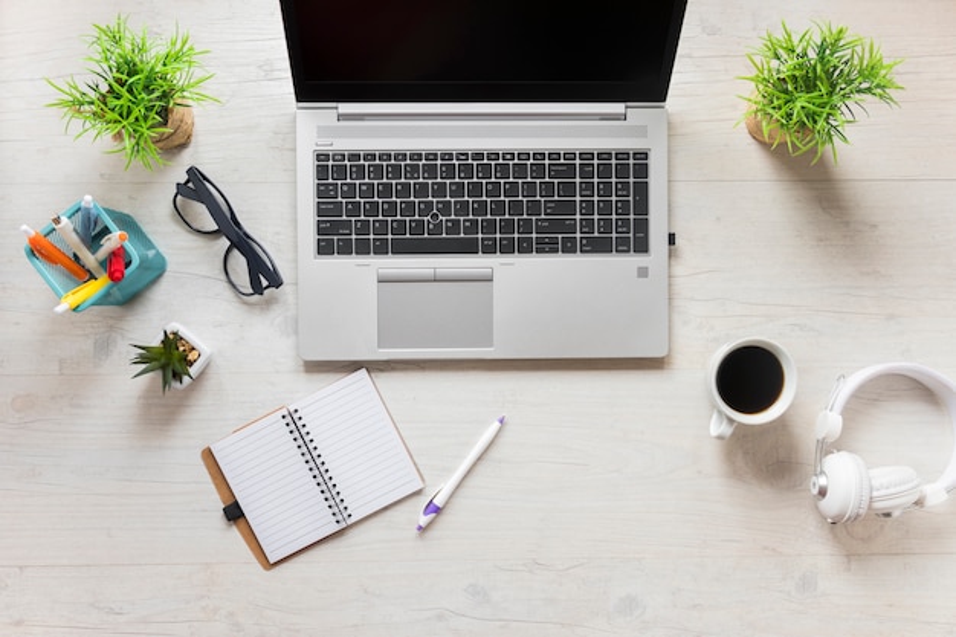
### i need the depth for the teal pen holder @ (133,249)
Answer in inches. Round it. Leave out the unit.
40

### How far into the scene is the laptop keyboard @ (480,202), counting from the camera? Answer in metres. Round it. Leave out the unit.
1.06

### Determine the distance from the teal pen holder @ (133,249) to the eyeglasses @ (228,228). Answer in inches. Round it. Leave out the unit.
4

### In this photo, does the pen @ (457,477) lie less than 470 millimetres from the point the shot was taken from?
no

